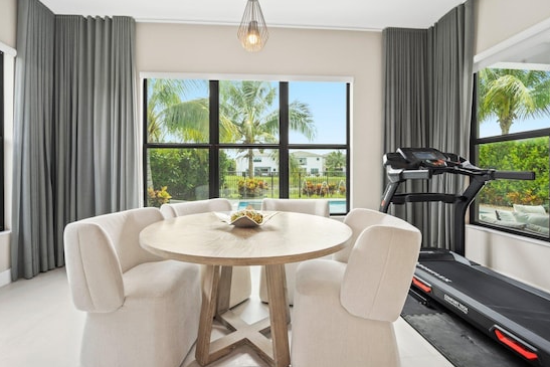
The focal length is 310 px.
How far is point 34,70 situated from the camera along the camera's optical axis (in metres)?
2.97

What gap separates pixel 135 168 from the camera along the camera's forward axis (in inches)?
133

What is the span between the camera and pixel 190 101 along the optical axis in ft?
12.1

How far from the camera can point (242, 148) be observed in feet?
12.4

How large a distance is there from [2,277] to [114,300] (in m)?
2.12

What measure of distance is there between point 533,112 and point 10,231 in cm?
474

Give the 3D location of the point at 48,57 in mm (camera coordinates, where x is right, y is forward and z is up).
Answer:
(-2362, 3168, 1314)

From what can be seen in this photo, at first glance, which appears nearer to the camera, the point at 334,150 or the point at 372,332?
the point at 372,332

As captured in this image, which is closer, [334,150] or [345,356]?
[345,356]

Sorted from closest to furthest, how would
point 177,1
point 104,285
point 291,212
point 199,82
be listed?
point 104,285 < point 291,212 < point 177,1 < point 199,82

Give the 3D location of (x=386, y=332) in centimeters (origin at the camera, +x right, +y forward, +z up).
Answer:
(53, 153, -70)

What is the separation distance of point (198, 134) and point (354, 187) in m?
1.98

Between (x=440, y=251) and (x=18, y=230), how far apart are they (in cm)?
392

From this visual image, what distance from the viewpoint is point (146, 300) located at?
1.55m

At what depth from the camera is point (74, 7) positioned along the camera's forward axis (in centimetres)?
313

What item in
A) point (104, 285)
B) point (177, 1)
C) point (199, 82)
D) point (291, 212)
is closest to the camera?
point (104, 285)

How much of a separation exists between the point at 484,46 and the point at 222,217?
2924 mm

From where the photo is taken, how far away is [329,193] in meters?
3.98

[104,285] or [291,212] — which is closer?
[104,285]

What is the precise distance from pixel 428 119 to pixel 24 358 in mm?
4194

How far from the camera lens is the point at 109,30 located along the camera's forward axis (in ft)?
10.9

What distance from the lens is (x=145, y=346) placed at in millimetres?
1537

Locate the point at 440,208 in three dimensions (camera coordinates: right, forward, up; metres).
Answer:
(1.79, 3.44, -0.27)
